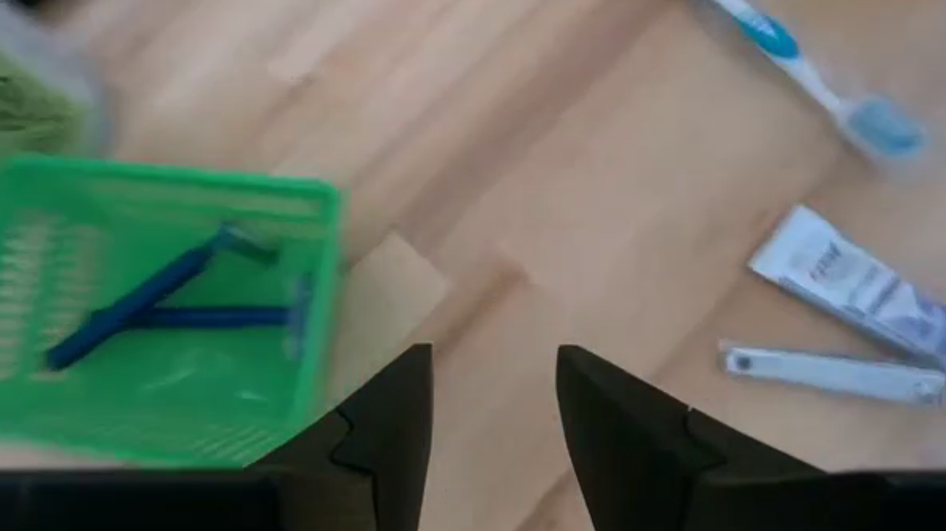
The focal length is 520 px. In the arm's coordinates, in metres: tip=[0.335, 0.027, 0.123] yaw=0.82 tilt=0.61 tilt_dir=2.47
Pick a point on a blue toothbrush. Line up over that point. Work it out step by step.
Blue toothbrush: at (884, 133)
Where the gripper would land: (490, 397)
Gap right in the picture: about 0.179 m
Gap up in the picture: about 0.115 m
Picture right, in the arm's axes = (cos(yaw), sin(yaw)) = (cos(0.82), sin(0.82)) = (0.682, 0.731)
Picture up, in the arm's axes = (-sin(yaw), cos(yaw)) = (-0.731, 0.682)
Move = gap right * picture right + gap up * picture up = 0.179 * (0.682, 0.731) + 0.115 * (-0.731, 0.682) = (0.038, 0.209) m
Target = tip + move = (0.335, 0.027) + (0.038, 0.209) = (0.373, 0.236) m
Length of the move = sqrt(0.038^2 + 0.209^2) = 0.212 m
Lined up to begin with (within 0.02 m)? 0.212 >= 0.02, so no
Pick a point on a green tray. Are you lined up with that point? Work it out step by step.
Green tray: at (179, 397)
Where the gripper would land: (490, 397)
Gap right in the picture: about -0.145 m
Gap up in the picture: about 0.000 m
Picture right, in the arm's axes = (cos(yaw), sin(yaw)) = (cos(0.82), sin(0.82)) = (0.682, 0.731)
Picture up, in the arm's axes = (-sin(yaw), cos(yaw)) = (-0.731, 0.682)
Move = gap right * picture right + gap up * picture up = -0.145 * (0.682, 0.731) + 0.000 * (-0.731, 0.682) = (-0.099, -0.106) m
Target = tip + move = (0.335, 0.027) + (-0.099, -0.106) = (0.236, -0.079) m
Length of the move = sqrt((-0.099)^2 + (-0.106)^2) = 0.145 m
Lined up (within 0.02 m)? 0.145 >= 0.02, so no
